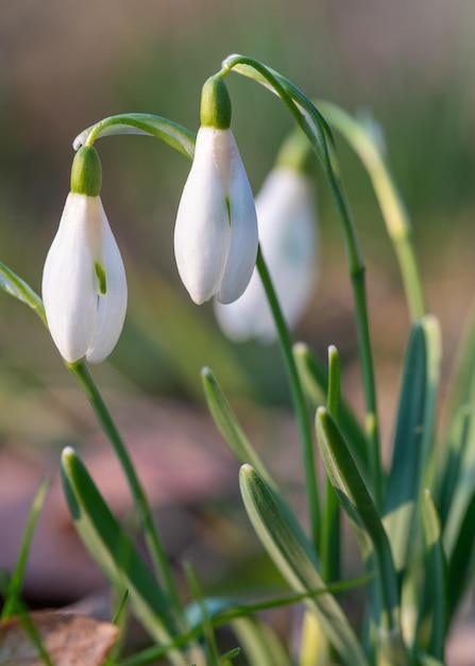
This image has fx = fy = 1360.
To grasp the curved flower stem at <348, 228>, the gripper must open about 0.2 centimeters.
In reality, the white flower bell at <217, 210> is 1.0 centimeters wide.
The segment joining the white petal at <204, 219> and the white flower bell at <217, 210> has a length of 0.2 centimeters.
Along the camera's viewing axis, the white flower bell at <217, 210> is 17.0 centimeters out.
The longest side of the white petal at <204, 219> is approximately 2.2 centimeters.
